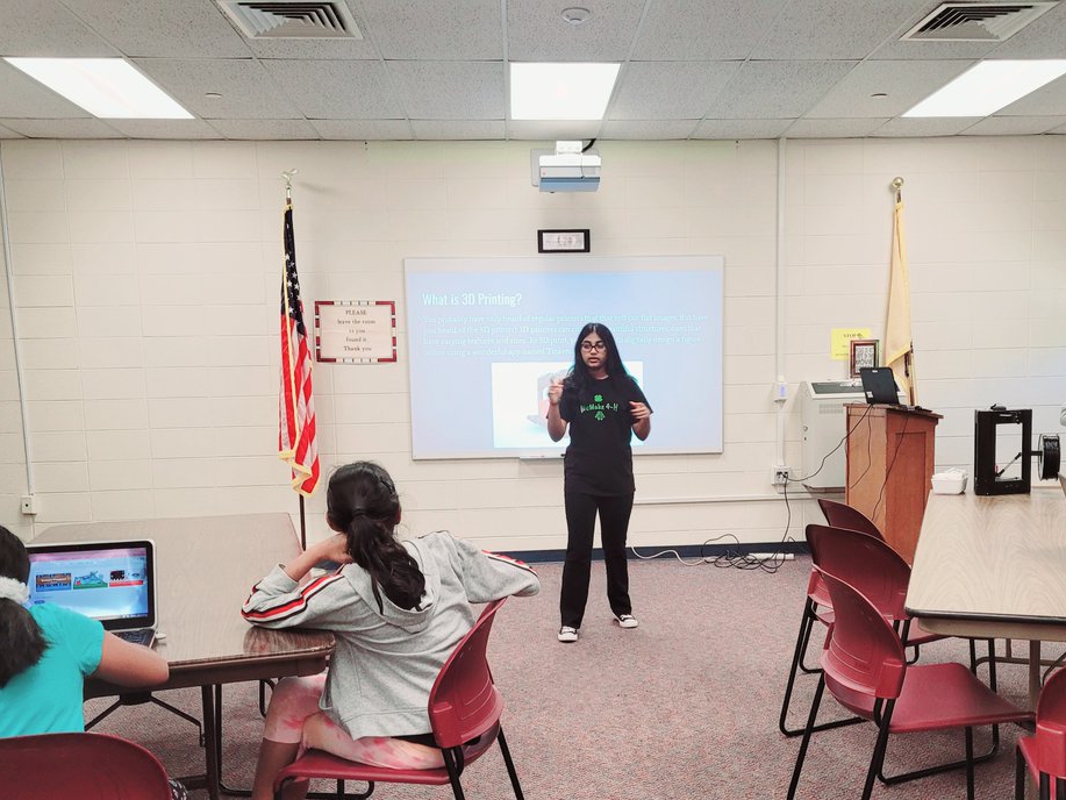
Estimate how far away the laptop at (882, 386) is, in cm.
412.5
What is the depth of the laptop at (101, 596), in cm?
172.6
